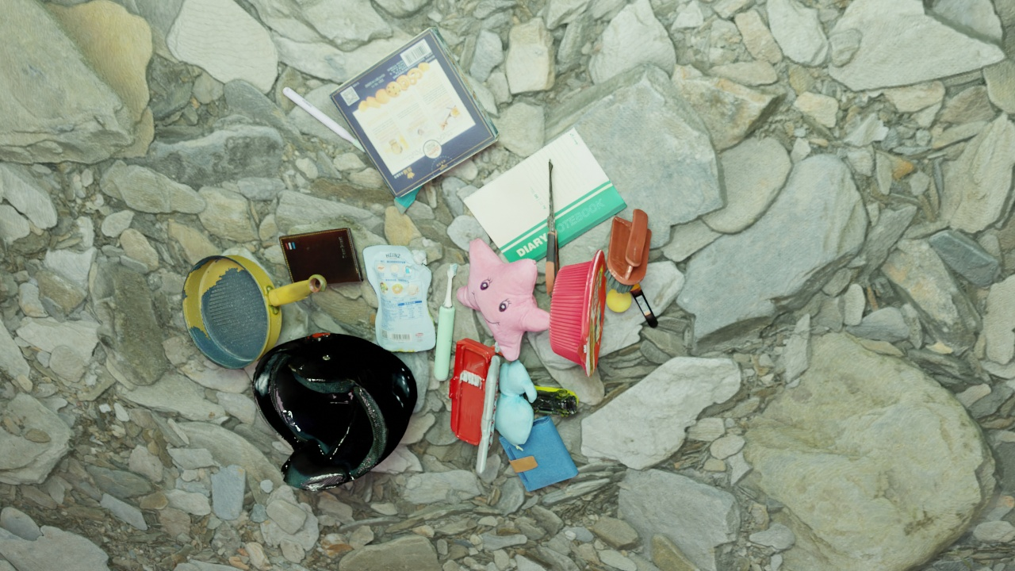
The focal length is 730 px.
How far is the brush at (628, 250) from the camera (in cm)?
106.7
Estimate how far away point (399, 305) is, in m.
1.206
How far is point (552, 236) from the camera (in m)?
1.089
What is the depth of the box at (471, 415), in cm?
124.9
